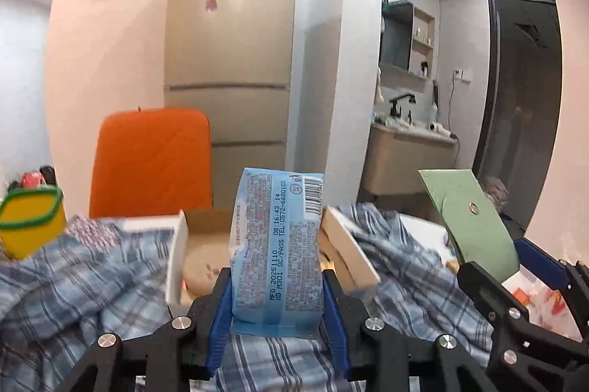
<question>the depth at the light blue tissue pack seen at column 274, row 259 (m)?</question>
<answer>0.109</answer>
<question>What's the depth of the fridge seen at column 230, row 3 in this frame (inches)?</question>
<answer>29.2</answer>
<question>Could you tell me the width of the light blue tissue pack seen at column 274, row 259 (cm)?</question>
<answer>4.0</answer>
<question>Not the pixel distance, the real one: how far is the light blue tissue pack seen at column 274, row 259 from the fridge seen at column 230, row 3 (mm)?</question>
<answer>1054</answer>
